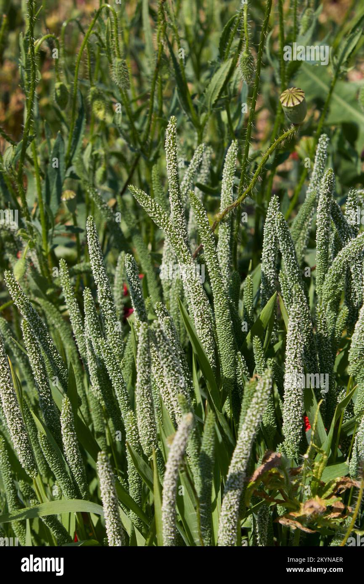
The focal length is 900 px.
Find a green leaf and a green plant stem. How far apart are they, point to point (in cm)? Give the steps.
Green leaf: pixel (158, 502), depth ~ 35.5 cm
Green plant stem: pixel (77, 72), depth ~ 51.8 cm
Difference across the image ~ 21.5 cm
Depth difference = 51.8 - 35.5 = 16.3 cm
Total distance = sqrt(difference across the image**2 + depth difference**2) = sqrt(21.5**2 + 16.3**2) = 27.0 cm
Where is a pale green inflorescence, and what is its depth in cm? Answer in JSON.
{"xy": [218, 295], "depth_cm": 39.8}
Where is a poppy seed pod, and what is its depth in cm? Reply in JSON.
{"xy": [294, 104], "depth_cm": 44.7}
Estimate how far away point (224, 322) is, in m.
0.401
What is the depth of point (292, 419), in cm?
38.5
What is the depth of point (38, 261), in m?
0.541
